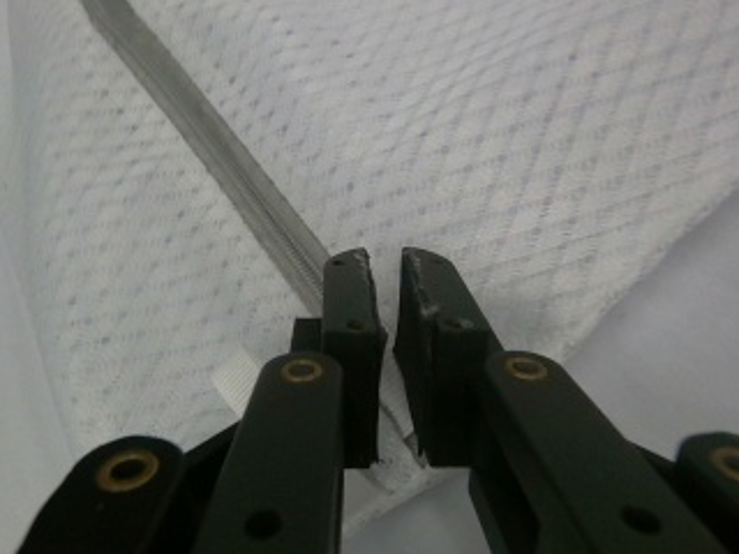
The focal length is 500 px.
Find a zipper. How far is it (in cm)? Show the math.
Location: (202, 128)
Opposite edges: (198, 158), (231, 133)
Size in pixels = sqrt((231 - 198)^2 + (158 - 133)^2) = 41 px
Actual size: about 1.1 cm
Depth = focal length * actual size / size in pixels = 500 * 1.1 / 41 = 13.4 cm
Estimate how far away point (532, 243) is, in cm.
9.3
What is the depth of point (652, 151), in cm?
9.3
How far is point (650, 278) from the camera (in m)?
0.09
